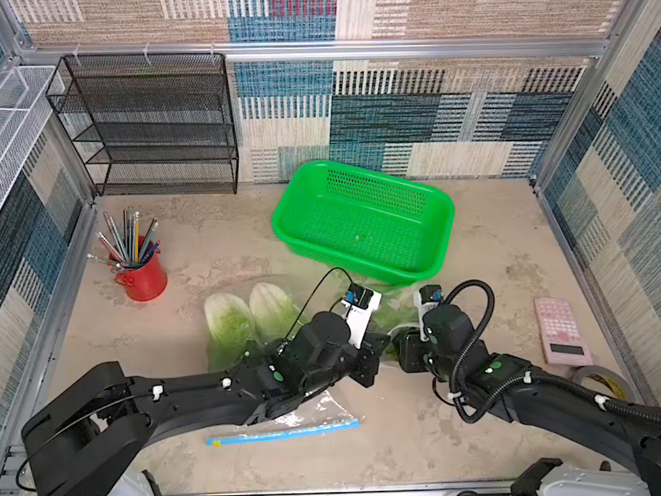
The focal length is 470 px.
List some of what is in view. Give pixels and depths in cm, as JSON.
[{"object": "black wire mesh shelf", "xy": [139, 124], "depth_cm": 111.4}, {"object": "red metal pencil bucket", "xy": [144, 284], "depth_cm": 103.9}]
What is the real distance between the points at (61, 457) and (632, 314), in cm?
102.2
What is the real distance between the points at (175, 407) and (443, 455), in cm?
54.9
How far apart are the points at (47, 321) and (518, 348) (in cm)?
100.1
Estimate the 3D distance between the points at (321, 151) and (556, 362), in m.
0.692
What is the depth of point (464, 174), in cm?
126.2
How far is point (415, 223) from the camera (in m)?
1.137
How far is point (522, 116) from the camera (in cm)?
111.7
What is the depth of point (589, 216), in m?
1.073
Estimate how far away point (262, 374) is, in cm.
62.6
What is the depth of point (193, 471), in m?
0.806
